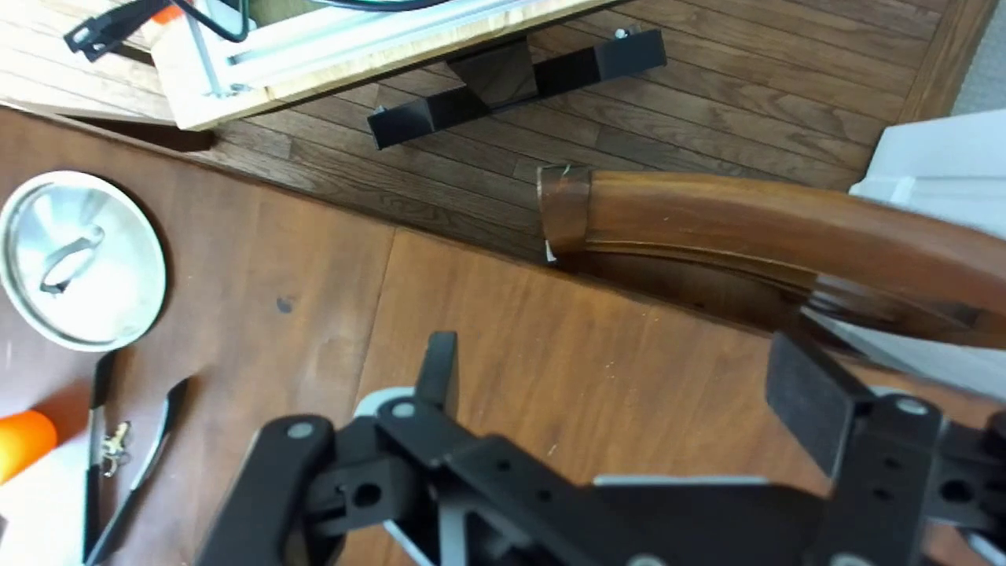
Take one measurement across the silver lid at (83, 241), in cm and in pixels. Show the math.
Real size ≈ 19.7 cm
Edges: (83, 174), (83, 350)
Size in pixels = 350 - 174 = 176 px
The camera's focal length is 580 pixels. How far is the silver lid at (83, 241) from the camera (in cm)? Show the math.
Depth = focal length × real size / size in pixels = 580 × 19.7 / 176 = 64.9 cm
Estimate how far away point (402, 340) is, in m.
0.61
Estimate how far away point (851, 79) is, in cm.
127.7
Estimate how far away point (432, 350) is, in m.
0.14
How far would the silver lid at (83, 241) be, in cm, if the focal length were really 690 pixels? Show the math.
Depth = focal length × real size / size in pixels = 690 × 19.7 / 176 = 77.2 cm
